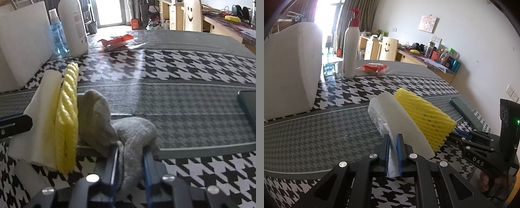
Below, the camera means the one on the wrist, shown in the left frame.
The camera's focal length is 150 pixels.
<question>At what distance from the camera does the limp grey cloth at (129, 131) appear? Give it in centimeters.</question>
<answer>12</answer>
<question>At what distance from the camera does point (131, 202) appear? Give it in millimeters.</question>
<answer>98</answer>
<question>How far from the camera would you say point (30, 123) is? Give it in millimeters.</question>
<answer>126</answer>
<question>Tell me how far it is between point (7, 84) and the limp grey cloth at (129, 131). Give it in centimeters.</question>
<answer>30</answer>
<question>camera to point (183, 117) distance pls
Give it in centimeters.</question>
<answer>16</answer>
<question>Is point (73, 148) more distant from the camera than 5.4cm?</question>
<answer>yes</answer>
